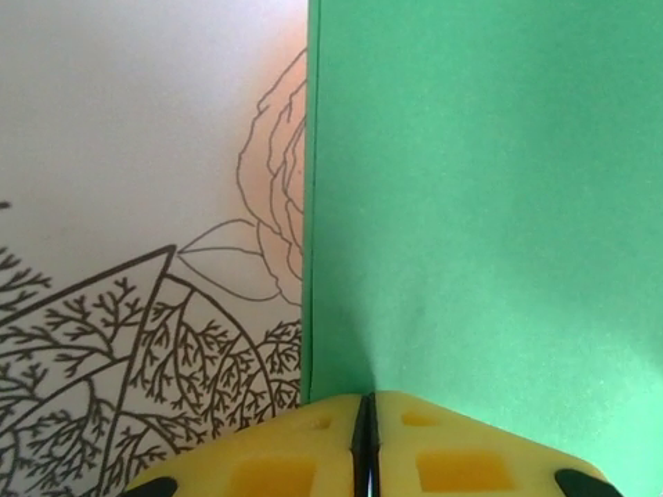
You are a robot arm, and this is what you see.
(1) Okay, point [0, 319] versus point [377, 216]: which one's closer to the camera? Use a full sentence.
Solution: From the camera's viewpoint, the closer of point [0, 319] and point [377, 216] is point [0, 319].
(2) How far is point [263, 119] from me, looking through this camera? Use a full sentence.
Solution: The range from the camera to point [263, 119] is 65 millimetres.
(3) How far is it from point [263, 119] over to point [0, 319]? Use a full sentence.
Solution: The distance separating point [263, 119] and point [0, 319] is roughly 35 millimetres.
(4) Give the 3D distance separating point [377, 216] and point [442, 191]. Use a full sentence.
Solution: The real-world distance between point [377, 216] and point [442, 191] is approximately 12 millimetres.
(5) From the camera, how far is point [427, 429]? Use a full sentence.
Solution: Point [427, 429] sits 75 millimetres from the camera.
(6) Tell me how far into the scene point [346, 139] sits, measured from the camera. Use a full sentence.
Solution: In this image, the depth of point [346, 139] is roughly 71 millimetres.
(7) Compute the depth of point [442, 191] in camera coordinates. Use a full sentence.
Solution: The z-distance from the camera to point [442, 191] is 81 millimetres.
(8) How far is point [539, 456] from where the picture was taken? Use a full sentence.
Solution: Relative to the camera, point [539, 456] sits at a depth of 67 millimetres.
